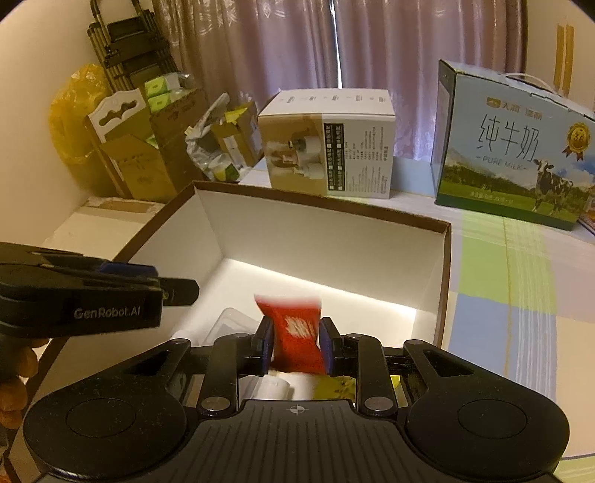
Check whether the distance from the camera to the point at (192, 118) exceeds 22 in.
Yep.

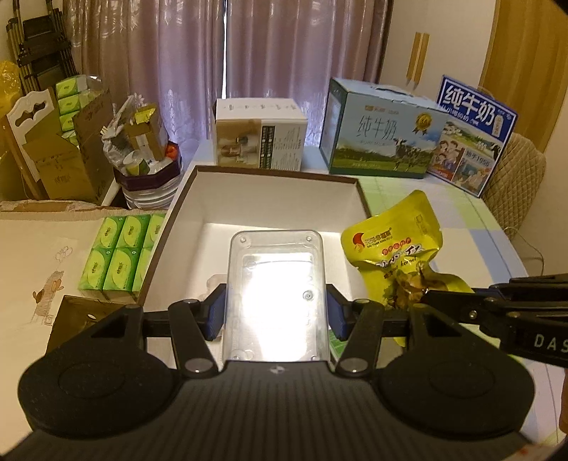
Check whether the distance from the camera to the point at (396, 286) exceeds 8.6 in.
Nope.

